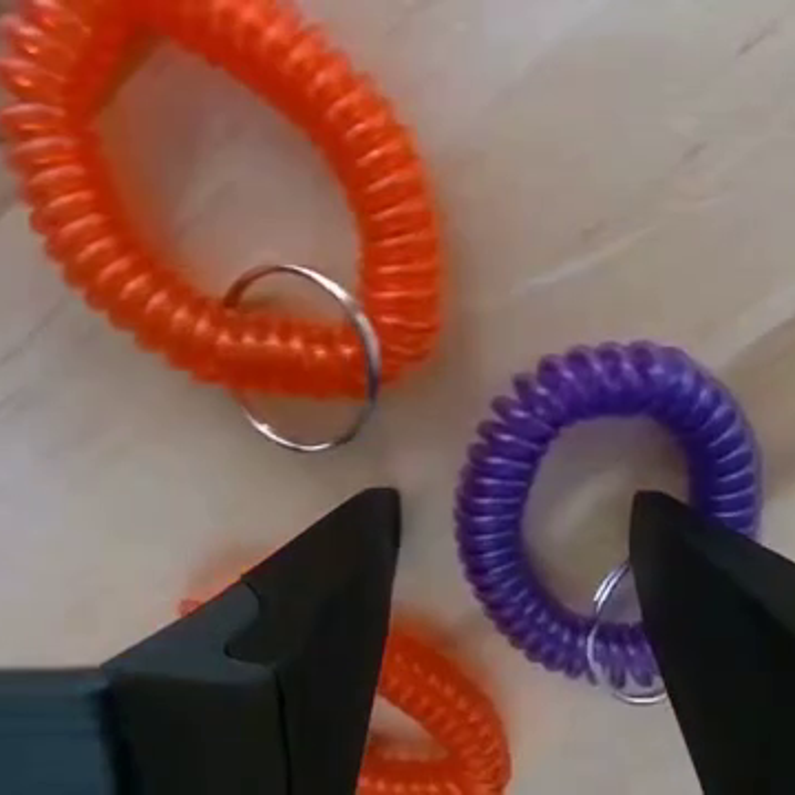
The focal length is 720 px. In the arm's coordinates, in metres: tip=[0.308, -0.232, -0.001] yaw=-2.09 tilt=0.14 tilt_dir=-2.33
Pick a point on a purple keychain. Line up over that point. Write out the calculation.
Purple keychain: pixel (608, 520)
Going straight down, the gripper lands at: (524, 529)
Offset right in the picture ≈ 0.013 m
Offset up in the picture ≈ 0.002 m
Picture right, in the arm's axes = (cos(yaw), sin(yaw)) = (cos(-2.09), sin(-2.09)) = (-0.496, -0.868)
Picture up, in the arm's axes = (-sin(yaw), cos(yaw)) = (0.868, -0.496)
Move = offset right × picture right + offset up × picture up = 0.013 × (-0.496, -0.868) + 0.002 × (0.868, -0.496) = (-0.005, -0.012) m
Goal = tip + move = (0.308, -0.232) + (-0.005, -0.012) = (0.303, -0.244) m
Length of the move = √((-0.005)² + (-0.012)²) = 0.013 m
Lined up before the move (within 0.02 m)? 0.013 < 0.02, so yes
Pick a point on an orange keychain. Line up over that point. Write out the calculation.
Orange keychain: pixel (221, 202)
Going straight down, the gripper lands at: (524, 529)
Offset right in the picture ≈ -0.039 m
Offset up in the picture ≈ 0.049 m
Picture right, in the arm's axes = (cos(yaw), sin(yaw)) = (cos(-2.09), sin(-2.09)) = (-0.496, -0.868)
Picture up, in the arm's axes = (-sin(yaw), cos(yaw)) = (0.868, -0.496)
Move = offset right × picture right + offset up × picture up = -0.039 × (-0.496, -0.868) + 0.049 × (0.868, -0.496) = (0.062, 0.010) m
Goal = tip + move = (0.308, -0.232) + (0.062, 0.010) = (0.370, -0.222) m
Length of the move = √(0.062² + 0.010²) = 0.063 m
Lined up before the move (within 0.02 m)? 0.063 ≥ 0.02, so no
